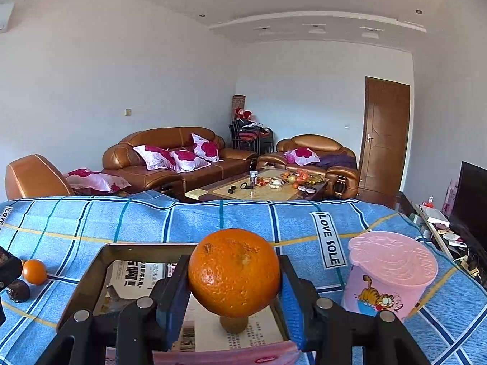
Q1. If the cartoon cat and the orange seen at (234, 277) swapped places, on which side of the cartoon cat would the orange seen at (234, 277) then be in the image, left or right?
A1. right

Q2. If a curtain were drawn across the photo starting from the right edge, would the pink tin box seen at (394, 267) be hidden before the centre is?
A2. yes

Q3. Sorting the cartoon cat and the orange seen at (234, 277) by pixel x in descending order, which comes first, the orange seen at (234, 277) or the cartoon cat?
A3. the cartoon cat

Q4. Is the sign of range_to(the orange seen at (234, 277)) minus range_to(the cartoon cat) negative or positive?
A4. negative

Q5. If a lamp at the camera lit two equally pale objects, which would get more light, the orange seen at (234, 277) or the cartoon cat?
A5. the orange

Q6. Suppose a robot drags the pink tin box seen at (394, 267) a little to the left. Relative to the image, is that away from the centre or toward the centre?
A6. toward the centre

